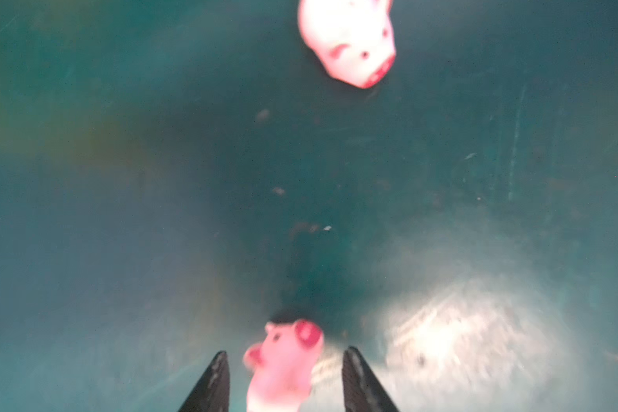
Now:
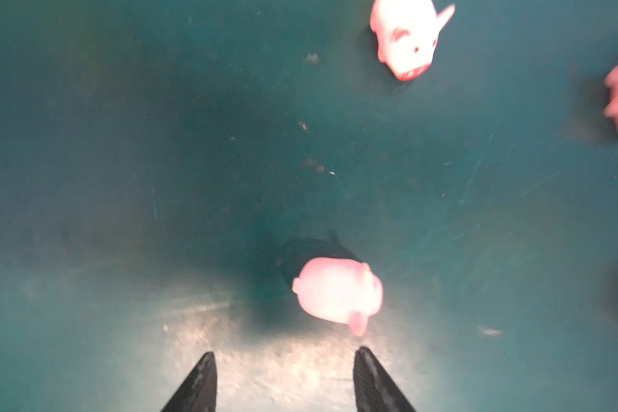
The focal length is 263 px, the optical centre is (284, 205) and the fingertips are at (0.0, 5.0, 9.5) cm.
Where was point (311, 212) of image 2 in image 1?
[321, 280]
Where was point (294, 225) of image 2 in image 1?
[309, 299]
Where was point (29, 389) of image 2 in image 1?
out of view
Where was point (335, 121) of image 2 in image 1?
[310, 169]
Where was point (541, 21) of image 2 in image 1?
out of view
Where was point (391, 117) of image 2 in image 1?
[372, 134]
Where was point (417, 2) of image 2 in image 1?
out of view
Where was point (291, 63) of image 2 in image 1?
[243, 132]
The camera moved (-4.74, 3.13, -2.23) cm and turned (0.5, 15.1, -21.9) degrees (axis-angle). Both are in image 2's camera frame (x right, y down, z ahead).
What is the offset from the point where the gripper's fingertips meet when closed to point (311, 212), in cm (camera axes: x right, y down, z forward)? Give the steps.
In image 1: (321, 280)
Lens distortion: small
Without the rotation = (321, 280) rotated by (-0.5, -15.1, 21.9) degrees = (221, 279)
Parallax in x = 221 - 311 = -90 px
Pixels from centre = 221 - 284 = -63 px
Depth = (focal length · move right - pixels from centre · move ahead) / parallax = (263 · (-4.74) - (-63) · (-2.23)) / (-90) = (-1246.62 - 140.49) / (-90) = -1387.11 / (-90) = 15.4 cm
Right of the camera = (x - centre x) · depth / focal length = (311 - 284) · 15.4 / 263 = 1.6 cm
Down from the camera = (y - centre y) · depth / focal length = (212 - 205) · 15.4 / 263 = 0.4 cm
From the fingertips = (right, down, depth) - fingertips = (1.6, 0.4, 15.4) - (0.0, 5.0, 9.5) = (1.6, -4.6, 5.9) cm
If I closed now, would that point be between the fingertips? no
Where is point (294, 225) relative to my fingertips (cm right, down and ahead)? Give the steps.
In image 1: (309, 299)
Lens distortion: small
Without the rotation = (309, 299) rotated by (-0.5, -15.1, 21.9) degrees = (202, 293)
Parallax in x = 202 - 294 = -92 px
Pixels from centre = 202 - 284 = -82 px
Depth = (focal length · move right - pixels from centre · move ahead) / parallax = (263 · (-4.74) - (-82) · (-2.23)) / (-92) = (-1246.62 - 182.86) / (-92) = -1429.48 / (-92) = 15.5 cm
Right of the camera = (x - centre x) · depth / focal length = (294 - 284) · 15.5 / 263 = 0.6 cm
Down from the camera = (y - centre y) · depth / focal length = (225 - 205) · 15.5 / 263 = 1.2 cm
From the fingertips = (right, down, depth) - fingertips = (0.6, 1.2, 15.5) - (0.0, 5.0, 9.5) = (0.6, -3.8, 6.0) cm
If I closed now, would that point be between the fingertips? no
